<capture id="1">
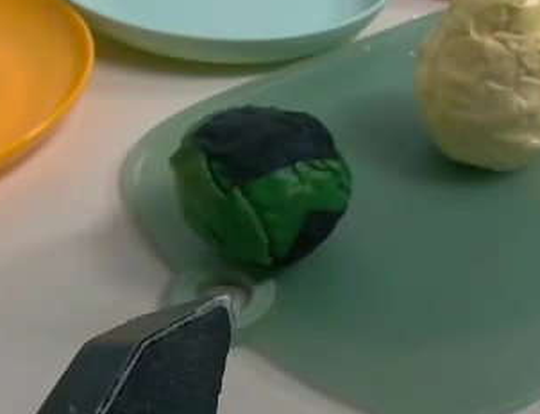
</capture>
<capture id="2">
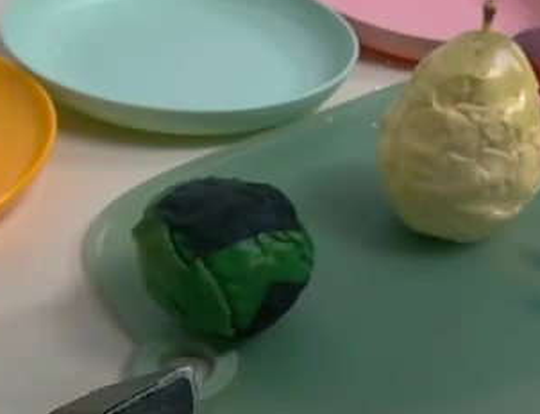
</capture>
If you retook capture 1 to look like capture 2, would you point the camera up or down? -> Up
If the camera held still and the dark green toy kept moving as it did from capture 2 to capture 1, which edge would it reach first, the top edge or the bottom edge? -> The top edge
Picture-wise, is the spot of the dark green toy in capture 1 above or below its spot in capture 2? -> Above
